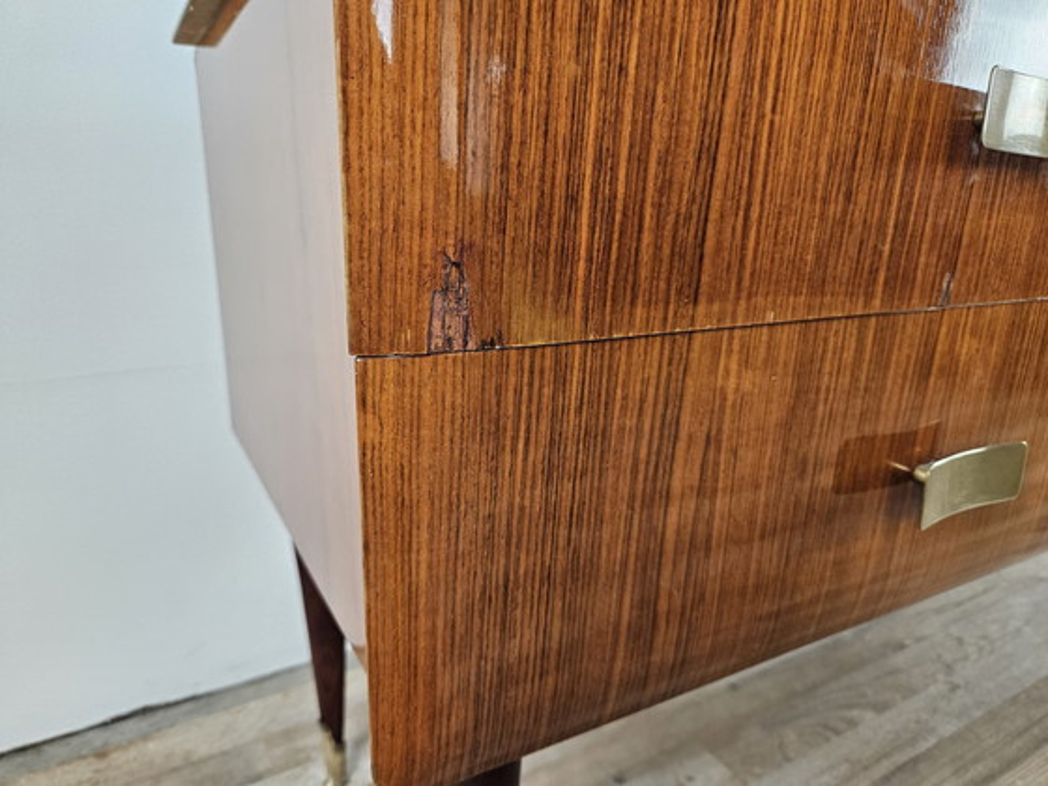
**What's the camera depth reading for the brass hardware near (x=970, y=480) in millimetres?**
641 mm

